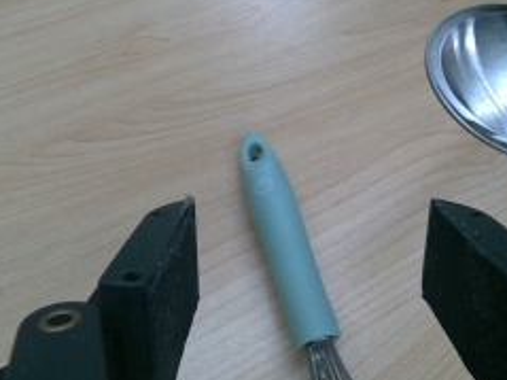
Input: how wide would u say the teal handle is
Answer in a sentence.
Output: I'd say 2.2 cm.
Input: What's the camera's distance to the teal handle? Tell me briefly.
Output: Around 23.6 cm.
